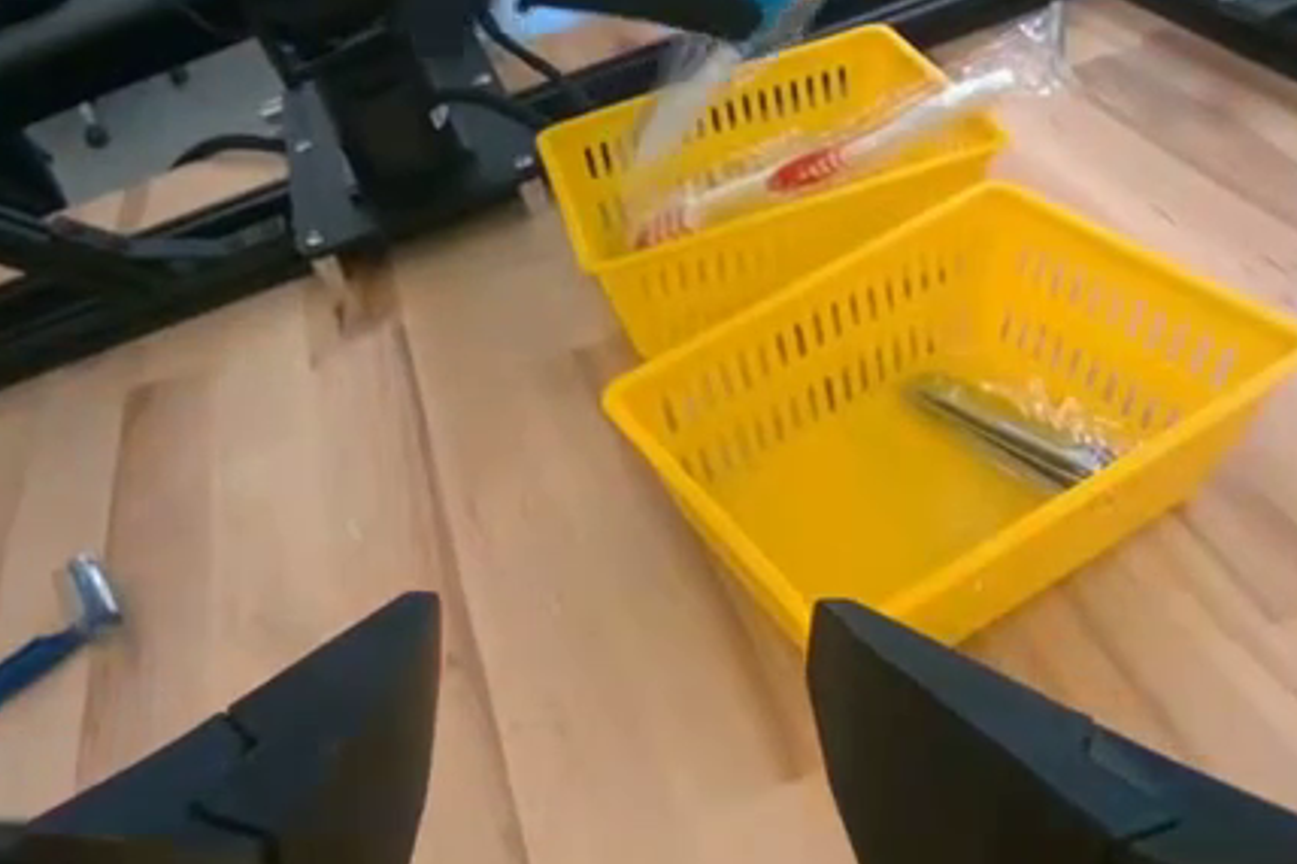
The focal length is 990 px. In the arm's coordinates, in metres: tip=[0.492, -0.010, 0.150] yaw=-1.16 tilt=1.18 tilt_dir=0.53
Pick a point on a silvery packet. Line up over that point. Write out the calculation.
Silvery packet: at (1001, 432)
Where the gripper would land: below the image
Error right in the image ≈ 0.093 m
Error up in the image ≈ 0.161 m
Image right, in the arm's axes = (cos(yaw), sin(yaw)) = (cos(-1.16), sin(-1.16)) = (0.399, -0.917)
Image up, in the arm's axes = (-sin(yaw), cos(yaw)) = (0.917, 0.399)
Move = error right × image right + error up × image up = 0.093 × (0.399, -0.917) + 0.161 × (0.917, 0.399) = (0.185, -0.021) m
New position = tip + move = (0.492, -0.010) + (0.185, -0.021) = (0.677, -0.031) m
Length of the move = √(0.185² + (-0.021)²) = 0.186 m
Lined up to begin with (within 0.02 m)? 0.186 ≥ 0.02, so no
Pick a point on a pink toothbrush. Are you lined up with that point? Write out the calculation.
Pink toothbrush: at (807, 171)
Where the gripper would land: below the image
Error right in the image ≈ 0.056 m
Error up in the image ≈ 0.266 m
Image right, in the arm's axes = (cos(yaw), sin(yaw)) = (cos(-1.16), sin(-1.16)) = (0.399, -0.917)
Image up, in the arm's axes = (-sin(yaw), cos(yaw)) = (0.917, 0.399)
Move = error right × image right + error up × image up = 0.056 × (0.399, -0.917) + 0.266 × (0.917, 0.399) = (0.266, 0.055) m
New position = tip + move = (0.492, -0.010) + (0.266, 0.055) = (0.758, 0.045) m
Length of the move = √(0.266² + 0.055²) = 0.272 m
Lined up (within 0.02 m)? 0.272 ≥ 0.02, so no
